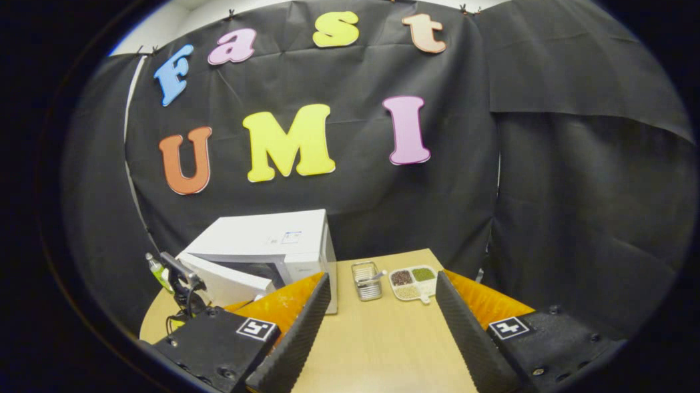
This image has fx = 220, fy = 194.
From the camera's point of view, is the divided white dish @ (413, 283) or the spot at (426, 344) farther away?
divided white dish @ (413, 283)
Need depth of the spot at (396, 101) from the camera. Give it in meters. Just the number.
0.765
Quick one: depth of the spot at (409, 205)? Give it in meters. Just the number.
0.891
Check whether the distance from the camera to the spot at (427, 118) is below 2 m.
yes
Measure how far the divided white dish @ (413, 283) and the spot at (426, 344) are from each other. Give it in meters. Just the number.
0.246
Is the spot at (468, 235) nearer to the camera than the spot at (219, 179), or the other way round?
spot at (219, 179)
What's the camera depth reading for the spot at (211, 238)? Give it in meters. Just the number.
0.556
Estimate how far the spot at (409, 205) lies from the spot at (211, 238) in the physical scene. Give it in meters. Just the number.
0.777
